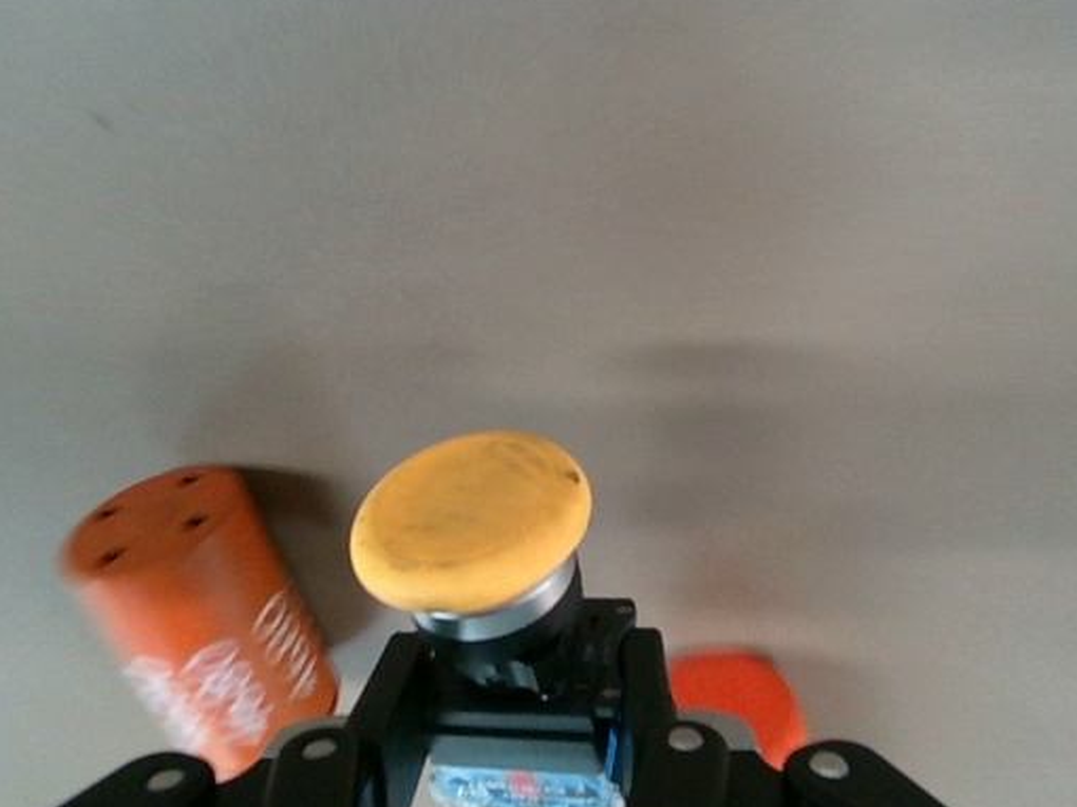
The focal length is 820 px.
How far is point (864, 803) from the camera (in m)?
0.10
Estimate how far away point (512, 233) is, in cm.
17.2
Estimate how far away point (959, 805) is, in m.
0.24
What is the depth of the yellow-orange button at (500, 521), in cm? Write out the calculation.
Physical span ≈ 3.6 cm
Endpoints: (417, 620), (563, 448)
Span in the image = √((563 − 417)² + (620 − 448)²) = 226 px
Depth = focal length × physical span ÷ span in the image = 820 × 3.6 ÷ 226 = 13.1 cm
